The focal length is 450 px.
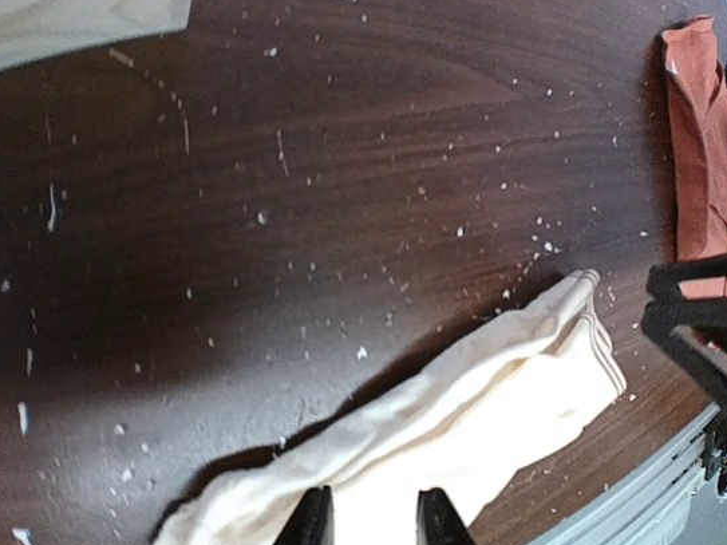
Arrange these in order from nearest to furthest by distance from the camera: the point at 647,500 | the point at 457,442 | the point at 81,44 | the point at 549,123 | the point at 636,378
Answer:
1. the point at 81,44
2. the point at 457,442
3. the point at 549,123
4. the point at 636,378
5. the point at 647,500

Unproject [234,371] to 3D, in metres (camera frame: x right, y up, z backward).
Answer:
(-0.050, -0.038, -0.167)

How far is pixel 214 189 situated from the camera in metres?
0.163

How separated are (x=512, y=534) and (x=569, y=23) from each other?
32.6 cm

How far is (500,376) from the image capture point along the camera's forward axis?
0.189 metres

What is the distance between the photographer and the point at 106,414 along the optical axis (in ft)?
0.480

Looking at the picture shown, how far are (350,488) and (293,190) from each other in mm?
120

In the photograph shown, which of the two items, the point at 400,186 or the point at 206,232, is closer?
the point at 206,232

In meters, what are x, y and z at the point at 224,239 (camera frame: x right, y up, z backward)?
(-0.053, 0.013, -0.165)

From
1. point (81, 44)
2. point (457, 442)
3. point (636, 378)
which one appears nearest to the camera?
point (81, 44)

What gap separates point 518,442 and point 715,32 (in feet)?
1.691

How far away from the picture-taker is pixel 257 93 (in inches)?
6.60

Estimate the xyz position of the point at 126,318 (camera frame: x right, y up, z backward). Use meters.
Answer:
(-0.087, -0.017, -0.150)

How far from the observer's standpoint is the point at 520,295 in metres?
0.225

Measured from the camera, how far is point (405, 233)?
196 mm

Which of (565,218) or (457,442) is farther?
(565,218)

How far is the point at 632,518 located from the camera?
0.957 ft

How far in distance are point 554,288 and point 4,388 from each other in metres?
0.258

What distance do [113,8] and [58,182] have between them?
6.5 centimetres

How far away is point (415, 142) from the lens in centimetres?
19.7

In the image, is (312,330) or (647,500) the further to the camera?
(647,500)

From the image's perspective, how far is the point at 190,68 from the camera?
6.15 inches

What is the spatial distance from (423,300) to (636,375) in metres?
0.194
